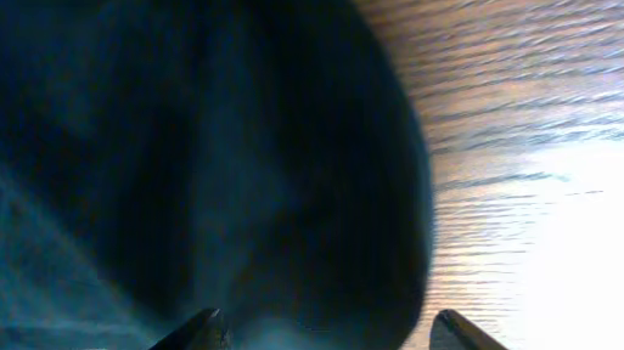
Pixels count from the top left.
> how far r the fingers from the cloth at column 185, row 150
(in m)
My estimate: 0.062 m.
